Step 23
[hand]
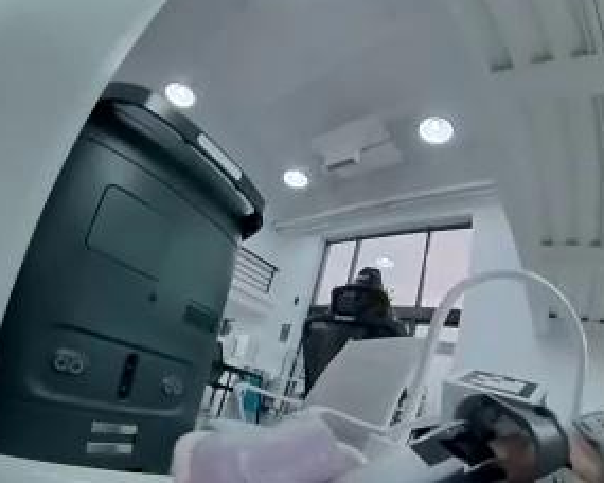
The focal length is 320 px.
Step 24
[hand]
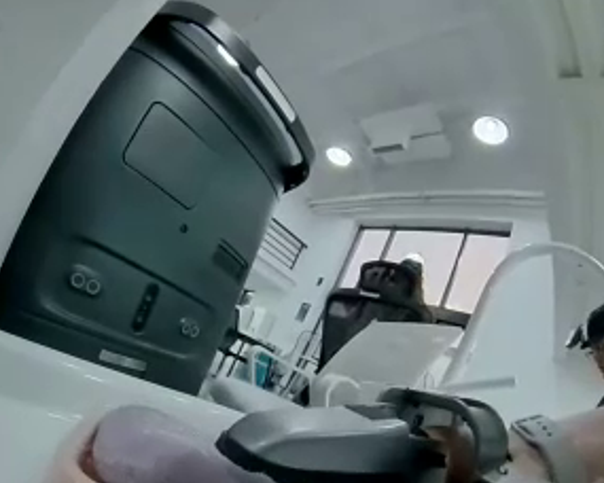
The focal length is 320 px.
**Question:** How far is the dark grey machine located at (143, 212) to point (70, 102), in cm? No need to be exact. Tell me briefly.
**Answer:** About 20 cm apart.

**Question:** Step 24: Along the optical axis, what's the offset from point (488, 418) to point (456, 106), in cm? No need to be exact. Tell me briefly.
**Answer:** My estimate is 510 cm.

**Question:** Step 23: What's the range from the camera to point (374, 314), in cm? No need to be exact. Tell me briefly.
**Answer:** Roughly 139 cm.

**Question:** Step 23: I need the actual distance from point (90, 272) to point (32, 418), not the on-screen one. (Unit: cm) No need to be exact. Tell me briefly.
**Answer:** About 25 cm apart.

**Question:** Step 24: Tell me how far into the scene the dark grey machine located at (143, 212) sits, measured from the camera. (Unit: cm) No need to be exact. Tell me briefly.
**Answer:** It's about 48 cm away.

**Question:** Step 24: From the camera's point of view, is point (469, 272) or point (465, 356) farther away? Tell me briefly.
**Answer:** Point (469, 272) is further away.

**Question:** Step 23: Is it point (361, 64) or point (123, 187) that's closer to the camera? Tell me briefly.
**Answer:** Point (123, 187), it seems.

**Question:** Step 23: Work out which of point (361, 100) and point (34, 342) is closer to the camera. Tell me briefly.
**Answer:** Point (34, 342) sits closer.

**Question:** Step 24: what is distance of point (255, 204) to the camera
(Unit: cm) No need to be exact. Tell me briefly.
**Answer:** That's 71 cm.

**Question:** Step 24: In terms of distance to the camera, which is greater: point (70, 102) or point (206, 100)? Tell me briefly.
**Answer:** Point (206, 100) is further away.

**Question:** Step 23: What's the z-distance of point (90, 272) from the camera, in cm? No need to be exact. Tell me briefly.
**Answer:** About 44 cm from the camera.

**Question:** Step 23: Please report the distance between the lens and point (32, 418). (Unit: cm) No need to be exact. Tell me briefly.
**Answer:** 31 cm.

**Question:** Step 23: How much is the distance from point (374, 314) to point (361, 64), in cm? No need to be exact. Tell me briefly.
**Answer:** ~470 cm

